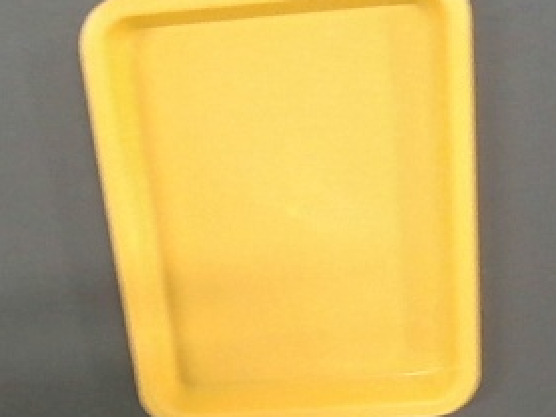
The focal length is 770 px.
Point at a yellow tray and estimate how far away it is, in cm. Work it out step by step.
Location: (281, 122)
Edges: (107, 213), (475, 188)
Span in pixels = sqrt((475 - 107)^2 + (213 - 188)^2) = 369 px
Actual span: about 26.7 cm
Depth = focal length * actual span / span in pixels = 770 * 26.7 / 369 = 55.7 cm
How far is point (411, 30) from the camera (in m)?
0.543
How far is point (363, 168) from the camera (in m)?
0.575
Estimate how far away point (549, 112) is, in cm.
55.5
